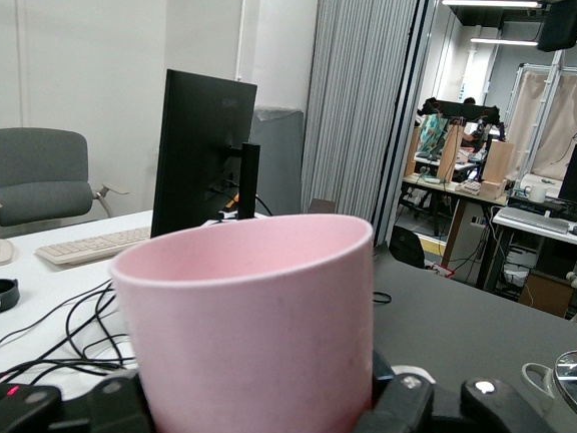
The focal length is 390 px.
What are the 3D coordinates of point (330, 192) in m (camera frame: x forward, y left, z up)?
(2.566, -0.277, 0.156)

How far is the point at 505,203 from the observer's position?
224.2cm

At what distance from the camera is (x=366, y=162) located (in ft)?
7.83

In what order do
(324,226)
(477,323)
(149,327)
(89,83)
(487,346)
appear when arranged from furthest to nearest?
1. (89,83)
2. (477,323)
3. (487,346)
4. (324,226)
5. (149,327)

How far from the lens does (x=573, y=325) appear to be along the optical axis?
944 mm

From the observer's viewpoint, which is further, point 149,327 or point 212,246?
point 212,246

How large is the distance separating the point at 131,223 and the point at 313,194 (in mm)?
1564

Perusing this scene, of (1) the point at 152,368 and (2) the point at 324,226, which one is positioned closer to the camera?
(1) the point at 152,368

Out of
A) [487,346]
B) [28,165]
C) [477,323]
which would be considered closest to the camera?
[487,346]

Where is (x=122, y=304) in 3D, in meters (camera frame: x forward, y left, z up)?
(0.092, 0.039, -0.020)

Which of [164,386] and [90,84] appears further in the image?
[90,84]

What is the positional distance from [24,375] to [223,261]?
24.14 inches

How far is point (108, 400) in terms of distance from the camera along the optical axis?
0.11 meters

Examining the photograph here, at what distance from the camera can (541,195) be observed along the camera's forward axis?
223.8 centimetres

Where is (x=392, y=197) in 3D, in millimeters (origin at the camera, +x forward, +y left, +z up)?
(1208, -326, 58)

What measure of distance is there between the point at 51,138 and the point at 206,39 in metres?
1.00

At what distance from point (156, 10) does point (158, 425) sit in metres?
2.68

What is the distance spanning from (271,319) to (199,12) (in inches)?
99.21

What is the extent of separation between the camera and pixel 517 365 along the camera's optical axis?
2.474ft

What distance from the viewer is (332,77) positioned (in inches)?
95.13

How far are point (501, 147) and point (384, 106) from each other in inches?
30.24

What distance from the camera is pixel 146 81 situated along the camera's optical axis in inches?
94.49

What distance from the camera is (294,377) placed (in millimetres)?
85
